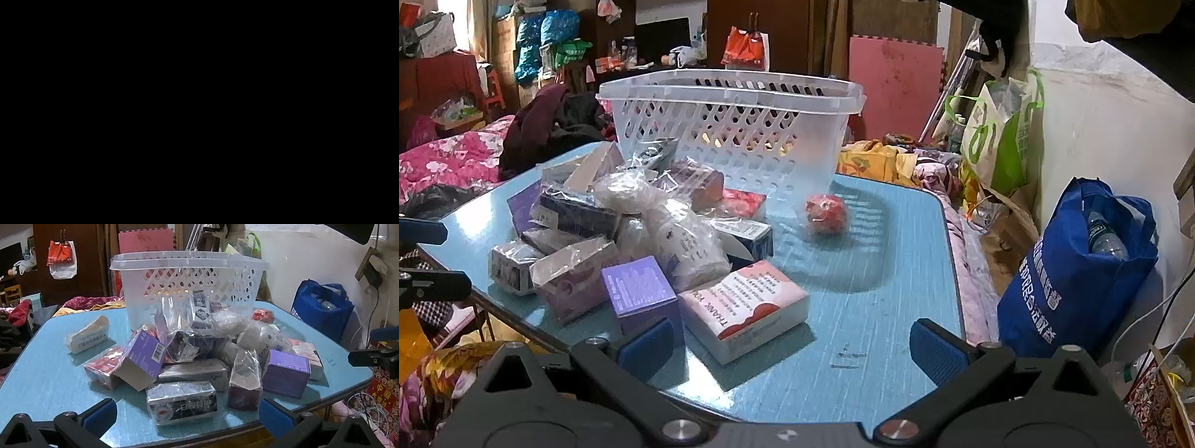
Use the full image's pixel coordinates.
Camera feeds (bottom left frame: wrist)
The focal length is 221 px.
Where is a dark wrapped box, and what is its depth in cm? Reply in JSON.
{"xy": [182, 403], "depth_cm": 20.1}
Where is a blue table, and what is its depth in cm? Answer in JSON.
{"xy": [49, 377], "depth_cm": 25.8}
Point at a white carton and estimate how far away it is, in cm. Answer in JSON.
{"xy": [89, 336], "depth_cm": 31.5}
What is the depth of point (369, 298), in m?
0.537
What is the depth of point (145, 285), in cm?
33.0
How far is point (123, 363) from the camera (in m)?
0.223
